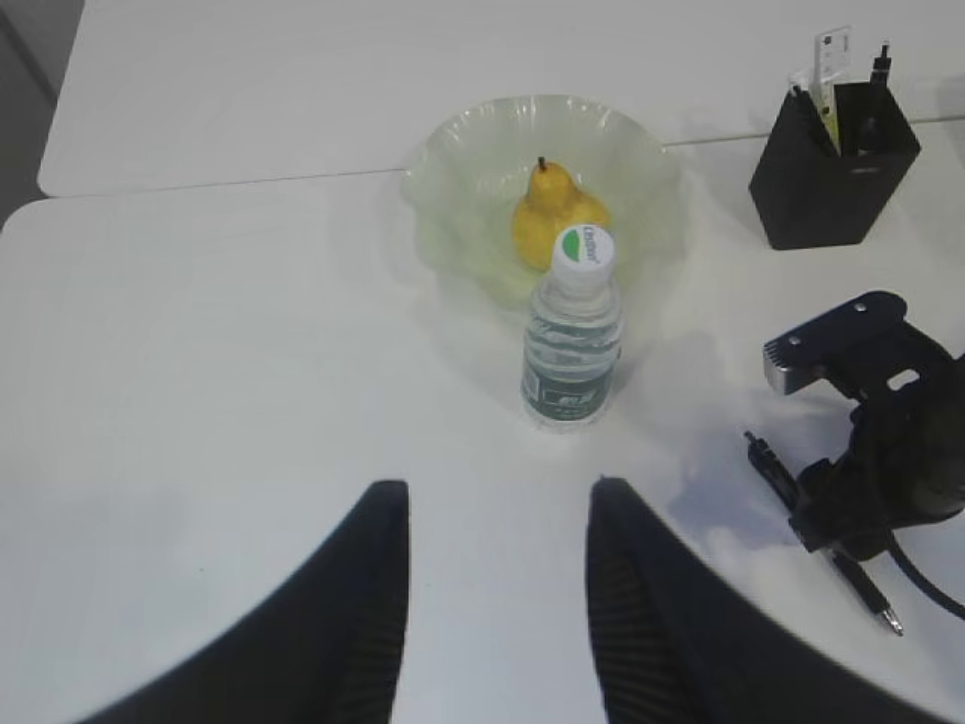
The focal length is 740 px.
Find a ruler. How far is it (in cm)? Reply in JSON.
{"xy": [828, 68], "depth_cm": 54.5}
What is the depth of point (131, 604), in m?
0.461
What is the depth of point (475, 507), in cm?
48.8
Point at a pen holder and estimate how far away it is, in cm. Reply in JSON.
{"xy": [830, 198], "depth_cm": 54.5}
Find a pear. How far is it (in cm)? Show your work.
Pixel: (551, 211)
Opposite edges: (518, 254), (579, 187)
Size in pixels = sqrt((579 - 518)**2 + (254 - 187)**2) = 91 px
True size ~ 6.8 cm
Distance = focal length * true size / size in pixels = 740 * 6.8 / 91 = 55.3 cm
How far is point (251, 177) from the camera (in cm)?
65.2
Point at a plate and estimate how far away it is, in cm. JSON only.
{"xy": [454, 168], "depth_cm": 60.9}
